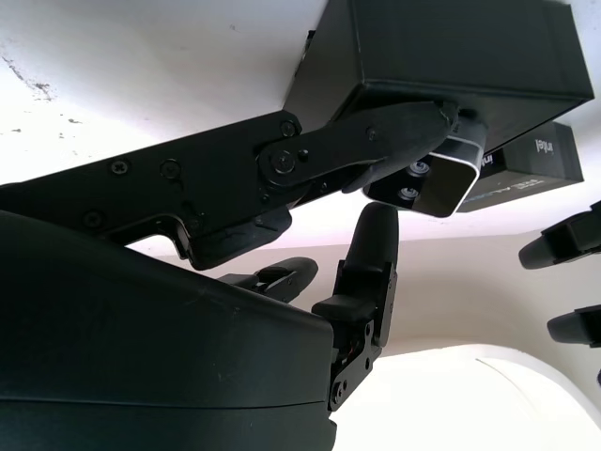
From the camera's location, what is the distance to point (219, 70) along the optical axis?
153 millimetres

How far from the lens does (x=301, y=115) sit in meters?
0.15

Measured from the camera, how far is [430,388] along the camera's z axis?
0.81m

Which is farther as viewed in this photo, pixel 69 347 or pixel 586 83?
pixel 586 83

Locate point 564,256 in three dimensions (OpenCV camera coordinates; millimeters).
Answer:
(193, 23, 276)

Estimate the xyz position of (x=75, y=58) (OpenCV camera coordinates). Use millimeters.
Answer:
(-86, -62, 136)

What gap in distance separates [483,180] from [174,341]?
20.7 cm

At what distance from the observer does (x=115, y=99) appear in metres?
0.16

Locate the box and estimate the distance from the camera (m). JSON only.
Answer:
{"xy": [452, 47], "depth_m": 0.112}

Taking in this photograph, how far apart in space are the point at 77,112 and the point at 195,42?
0.258 ft

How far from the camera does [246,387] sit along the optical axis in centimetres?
7.1

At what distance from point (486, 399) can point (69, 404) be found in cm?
97.3

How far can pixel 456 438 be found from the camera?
2.689ft

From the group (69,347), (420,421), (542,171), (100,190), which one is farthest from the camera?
(420,421)

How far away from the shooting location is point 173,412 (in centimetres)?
6.0

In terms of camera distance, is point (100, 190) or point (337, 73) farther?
point (337, 73)

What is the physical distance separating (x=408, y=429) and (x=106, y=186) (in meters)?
0.89

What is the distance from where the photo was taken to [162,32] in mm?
127
